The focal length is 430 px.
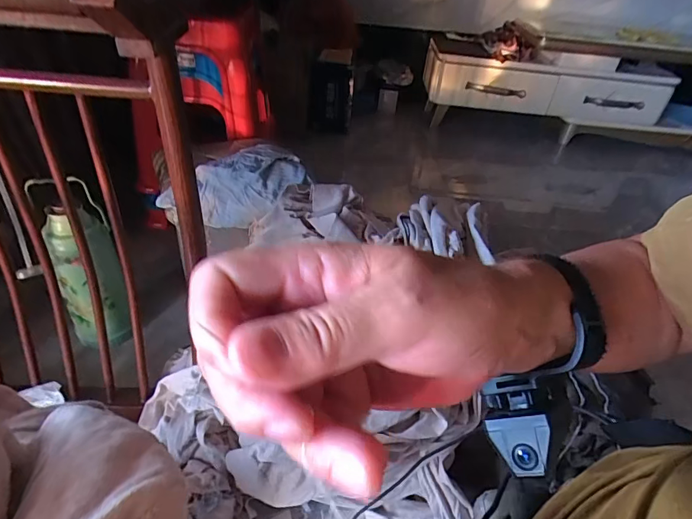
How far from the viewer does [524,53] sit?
135.1cm

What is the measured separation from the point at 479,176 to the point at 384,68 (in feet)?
2.035

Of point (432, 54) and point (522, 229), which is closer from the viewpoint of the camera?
point (432, 54)

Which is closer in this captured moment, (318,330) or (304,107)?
(318,330)

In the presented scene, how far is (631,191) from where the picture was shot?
1.652 m

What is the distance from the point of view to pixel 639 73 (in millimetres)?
1520

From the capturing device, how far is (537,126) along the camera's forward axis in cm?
159.7

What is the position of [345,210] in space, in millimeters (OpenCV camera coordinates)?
(-2, -97, 833)

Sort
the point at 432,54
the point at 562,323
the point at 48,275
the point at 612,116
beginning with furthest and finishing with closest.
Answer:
1. the point at 612,116
2. the point at 432,54
3. the point at 48,275
4. the point at 562,323

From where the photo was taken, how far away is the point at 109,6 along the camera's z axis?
0.367 metres

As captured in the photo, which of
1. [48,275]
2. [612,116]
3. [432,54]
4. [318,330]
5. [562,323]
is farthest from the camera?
[612,116]

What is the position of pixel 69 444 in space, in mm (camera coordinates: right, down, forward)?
(-130, 87, 201)

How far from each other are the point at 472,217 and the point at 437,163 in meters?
1.005

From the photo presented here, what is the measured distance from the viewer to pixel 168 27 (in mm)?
513

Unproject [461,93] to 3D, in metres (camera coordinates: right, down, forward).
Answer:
(0.420, -0.605, 1.548)

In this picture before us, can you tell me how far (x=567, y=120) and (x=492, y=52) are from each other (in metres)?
0.448

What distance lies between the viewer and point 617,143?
1.695m

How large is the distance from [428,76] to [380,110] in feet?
0.743

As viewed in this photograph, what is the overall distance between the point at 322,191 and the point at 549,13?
96.9cm

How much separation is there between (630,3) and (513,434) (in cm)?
158.5

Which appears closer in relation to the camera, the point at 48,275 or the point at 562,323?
the point at 562,323

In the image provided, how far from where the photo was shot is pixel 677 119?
1.671 metres

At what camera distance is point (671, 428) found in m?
0.316
